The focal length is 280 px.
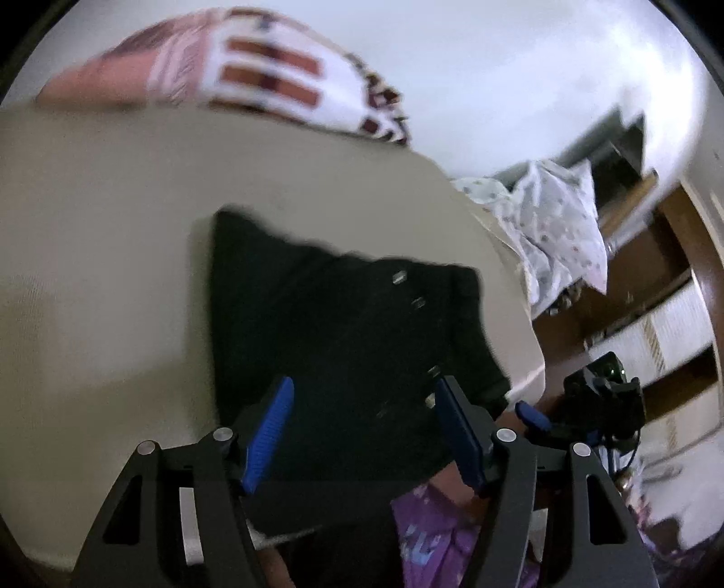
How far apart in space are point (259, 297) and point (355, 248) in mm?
141

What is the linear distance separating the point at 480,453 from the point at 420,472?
0.153 metres

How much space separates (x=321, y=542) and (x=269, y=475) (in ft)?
0.260

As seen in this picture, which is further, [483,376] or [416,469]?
[483,376]

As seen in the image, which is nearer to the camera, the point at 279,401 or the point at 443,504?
the point at 279,401

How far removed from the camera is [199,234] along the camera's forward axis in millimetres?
206

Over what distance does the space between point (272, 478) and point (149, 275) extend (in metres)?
0.170

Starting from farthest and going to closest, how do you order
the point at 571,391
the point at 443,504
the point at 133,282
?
1. the point at 571,391
2. the point at 443,504
3. the point at 133,282

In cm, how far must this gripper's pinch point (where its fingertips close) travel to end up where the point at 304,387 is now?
7.3

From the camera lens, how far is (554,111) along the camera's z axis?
0.656 m

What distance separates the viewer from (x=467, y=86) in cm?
55.4

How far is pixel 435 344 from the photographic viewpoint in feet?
0.809

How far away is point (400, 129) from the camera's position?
1.757 feet

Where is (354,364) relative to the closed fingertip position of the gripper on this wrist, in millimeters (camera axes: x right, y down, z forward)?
(-6, 9, 78)

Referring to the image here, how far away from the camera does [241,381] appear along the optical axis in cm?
16.5

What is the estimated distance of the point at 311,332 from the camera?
0.207m

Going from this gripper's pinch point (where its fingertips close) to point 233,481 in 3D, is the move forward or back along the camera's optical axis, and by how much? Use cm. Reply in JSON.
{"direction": "back", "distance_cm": 7.2}

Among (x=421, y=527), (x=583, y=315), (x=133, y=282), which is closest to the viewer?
(x=133, y=282)

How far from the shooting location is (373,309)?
0.749ft

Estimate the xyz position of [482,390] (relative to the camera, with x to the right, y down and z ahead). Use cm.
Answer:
(11.3, 8.0, 23.9)

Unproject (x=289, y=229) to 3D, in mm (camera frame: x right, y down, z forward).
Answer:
(-73, -77, 266)

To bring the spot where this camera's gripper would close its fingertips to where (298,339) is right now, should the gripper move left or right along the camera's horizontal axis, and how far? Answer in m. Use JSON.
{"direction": "left", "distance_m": 0.047}

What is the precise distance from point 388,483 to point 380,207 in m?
0.345

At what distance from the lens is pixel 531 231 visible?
896 millimetres

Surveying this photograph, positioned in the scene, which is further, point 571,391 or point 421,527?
point 571,391

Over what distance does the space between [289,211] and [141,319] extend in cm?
18.7

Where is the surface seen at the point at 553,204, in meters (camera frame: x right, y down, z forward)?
(0.759, -0.404, 0.866)
